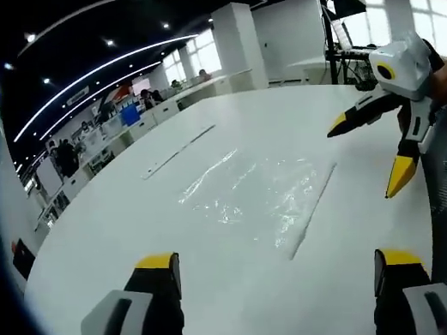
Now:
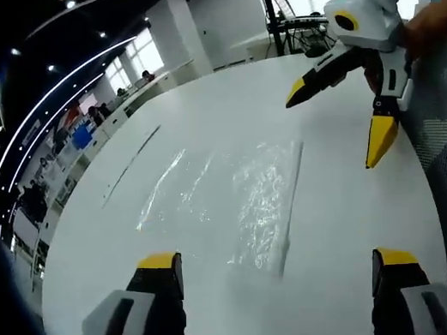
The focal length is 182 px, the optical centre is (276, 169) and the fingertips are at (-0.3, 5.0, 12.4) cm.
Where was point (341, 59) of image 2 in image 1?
[379, 101]
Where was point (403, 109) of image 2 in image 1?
[423, 152]
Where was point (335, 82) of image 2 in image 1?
[371, 121]
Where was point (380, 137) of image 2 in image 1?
[399, 174]
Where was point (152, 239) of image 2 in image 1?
[184, 223]
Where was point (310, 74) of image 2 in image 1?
[351, 111]
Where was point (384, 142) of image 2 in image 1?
[403, 178]
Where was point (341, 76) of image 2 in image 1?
[376, 116]
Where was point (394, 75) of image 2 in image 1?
[418, 122]
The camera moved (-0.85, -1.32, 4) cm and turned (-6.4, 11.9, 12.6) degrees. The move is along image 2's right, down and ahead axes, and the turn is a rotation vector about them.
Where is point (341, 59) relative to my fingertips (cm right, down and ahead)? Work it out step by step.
Same point in image 1: (379, 101)
Lens distortion: too large to triangulate
Estimated depth ≈ 19.4 cm
Right of the camera ≈ 8.6 cm
Down from the camera ≈ -14.3 cm
Offset = (right, down, depth) − fingertips = (8.6, -14.3, 19.4) − (-0.3, 5.0, 12.4) = (8.9, -19.3, 7.0) cm
Between the fingers? no
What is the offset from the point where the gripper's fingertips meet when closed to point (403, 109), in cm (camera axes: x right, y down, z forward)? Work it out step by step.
Same point in image 1: (423, 152)
Lens distortion: too large to triangulate
Estimated depth ≈ 14.3 cm
Right of the camera ≈ 12.9 cm
Down from the camera ≈ -6.1 cm
Offset = (right, down, depth) − fingertips = (12.9, -6.1, 14.3) − (-0.3, 5.0, 12.4) = (13.2, -11.1, 1.9) cm
Between the fingers? no
